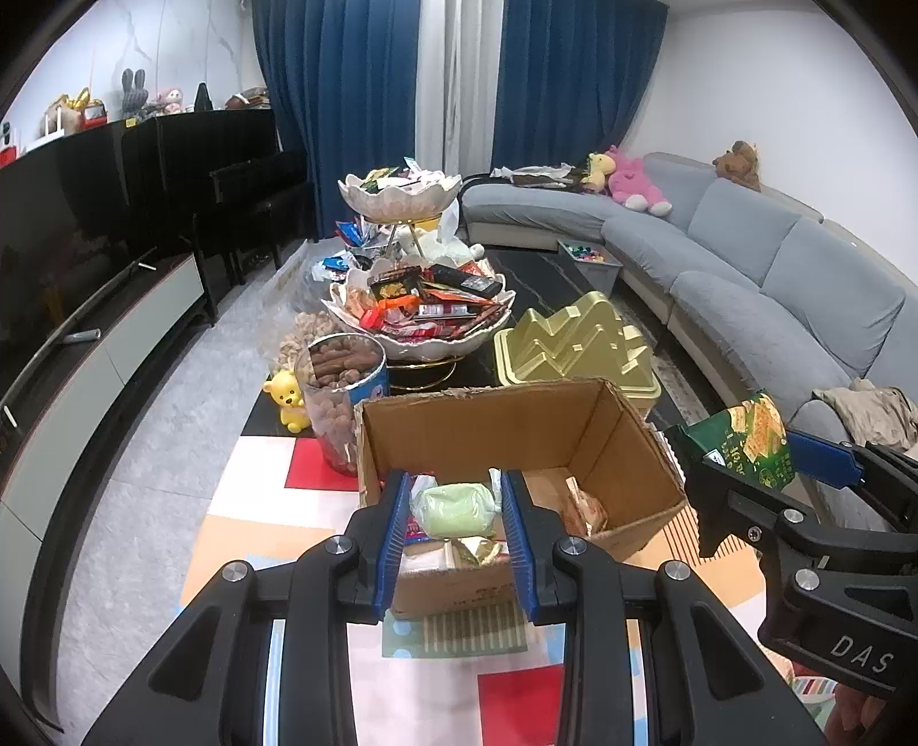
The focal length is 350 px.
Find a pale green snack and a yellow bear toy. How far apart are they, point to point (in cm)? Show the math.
Pale green snack: at (451, 511), depth ≈ 11.3 cm
Yellow bear toy: at (281, 387), depth ≈ 41.2 cm
Difference across the image ≈ 22.3 cm
Depth difference = 41.2 - 11.3 = 29.9 cm
Total distance = √(difference across the image² + depth difference²) = √(22.3² + 29.9²) = 37.3 cm
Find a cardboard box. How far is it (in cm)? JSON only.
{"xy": [552, 431], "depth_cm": 35.2}
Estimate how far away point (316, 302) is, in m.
0.518
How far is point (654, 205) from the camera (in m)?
1.706
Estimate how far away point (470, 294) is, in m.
0.512
